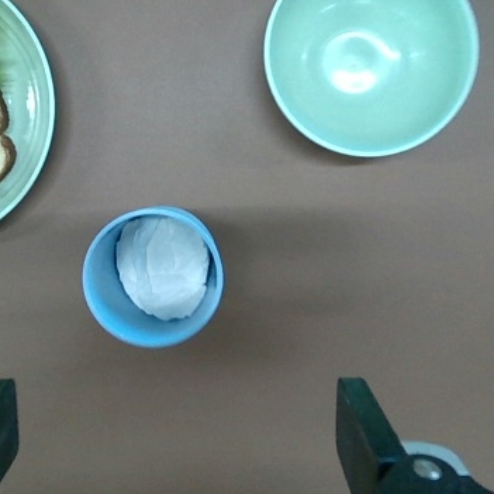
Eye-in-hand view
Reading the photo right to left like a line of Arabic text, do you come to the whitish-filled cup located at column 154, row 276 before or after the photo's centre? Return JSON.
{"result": "after"}
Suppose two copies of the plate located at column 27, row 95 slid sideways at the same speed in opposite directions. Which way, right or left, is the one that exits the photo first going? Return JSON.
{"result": "left"}
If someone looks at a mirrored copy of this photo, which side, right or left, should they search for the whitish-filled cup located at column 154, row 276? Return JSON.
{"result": "right"}
